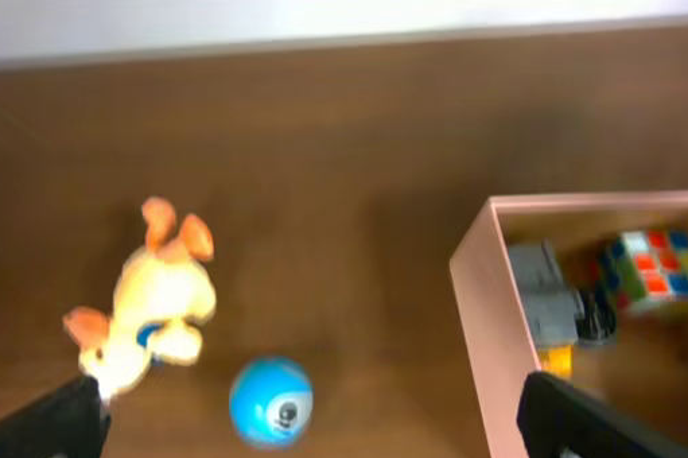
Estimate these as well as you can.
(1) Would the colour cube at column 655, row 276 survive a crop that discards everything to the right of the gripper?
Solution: No
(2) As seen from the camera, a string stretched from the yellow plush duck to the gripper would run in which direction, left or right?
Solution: Right
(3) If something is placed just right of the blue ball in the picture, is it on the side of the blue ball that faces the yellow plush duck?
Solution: No
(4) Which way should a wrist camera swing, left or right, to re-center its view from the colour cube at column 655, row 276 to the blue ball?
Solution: Left
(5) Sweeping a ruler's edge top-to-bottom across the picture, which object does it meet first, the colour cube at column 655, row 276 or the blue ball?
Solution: The colour cube
